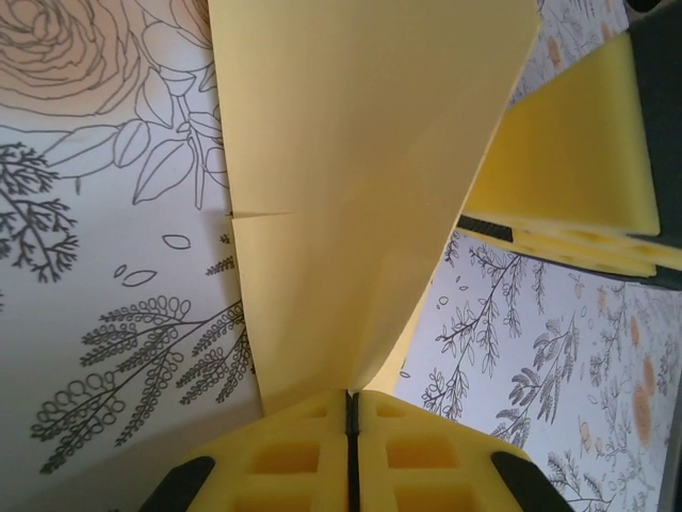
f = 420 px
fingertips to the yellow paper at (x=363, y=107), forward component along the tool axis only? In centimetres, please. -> 3.3cm.
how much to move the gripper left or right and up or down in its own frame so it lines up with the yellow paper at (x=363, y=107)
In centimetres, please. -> 0.3cm right / 6.1cm up.
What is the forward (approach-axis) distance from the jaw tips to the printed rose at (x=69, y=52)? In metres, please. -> 0.014m.
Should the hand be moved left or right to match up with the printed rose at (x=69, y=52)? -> Left.
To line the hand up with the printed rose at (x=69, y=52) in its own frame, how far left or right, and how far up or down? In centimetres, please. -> 5.2cm left / 7.3cm up.
